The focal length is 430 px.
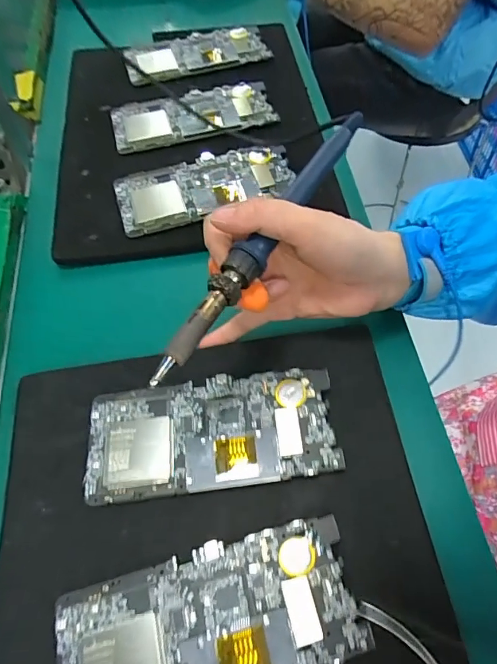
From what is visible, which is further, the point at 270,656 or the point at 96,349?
the point at 96,349

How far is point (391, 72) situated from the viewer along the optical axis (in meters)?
0.849

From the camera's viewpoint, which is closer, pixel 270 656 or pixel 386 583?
pixel 270 656

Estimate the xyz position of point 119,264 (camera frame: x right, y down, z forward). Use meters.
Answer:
(-0.103, -0.052, 0.381)

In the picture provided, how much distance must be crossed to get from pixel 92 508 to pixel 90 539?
18 millimetres

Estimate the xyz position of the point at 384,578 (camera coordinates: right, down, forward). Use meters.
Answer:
(0.078, 0.141, 0.224)

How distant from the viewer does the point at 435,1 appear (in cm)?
63.2

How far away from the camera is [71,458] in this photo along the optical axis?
0.279m

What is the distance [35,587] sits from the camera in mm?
235

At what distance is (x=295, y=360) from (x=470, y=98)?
0.786 m

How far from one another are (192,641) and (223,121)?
42.4 cm

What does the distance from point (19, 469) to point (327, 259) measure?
22.8 cm

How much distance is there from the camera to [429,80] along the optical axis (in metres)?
0.803

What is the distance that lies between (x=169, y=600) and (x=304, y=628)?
0.240 ft

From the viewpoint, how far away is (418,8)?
646mm

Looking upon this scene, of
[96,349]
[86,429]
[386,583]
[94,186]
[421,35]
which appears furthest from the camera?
[421,35]

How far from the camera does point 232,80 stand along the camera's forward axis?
19.16 inches

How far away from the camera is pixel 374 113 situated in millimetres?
907

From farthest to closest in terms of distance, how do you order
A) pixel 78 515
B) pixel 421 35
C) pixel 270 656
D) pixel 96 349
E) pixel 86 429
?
pixel 421 35, pixel 96 349, pixel 86 429, pixel 78 515, pixel 270 656

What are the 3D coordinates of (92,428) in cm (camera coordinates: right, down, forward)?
(-9.8, 6.5, 28.6)

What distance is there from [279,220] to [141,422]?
0.151m

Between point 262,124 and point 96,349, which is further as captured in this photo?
point 262,124

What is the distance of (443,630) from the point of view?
201 millimetres
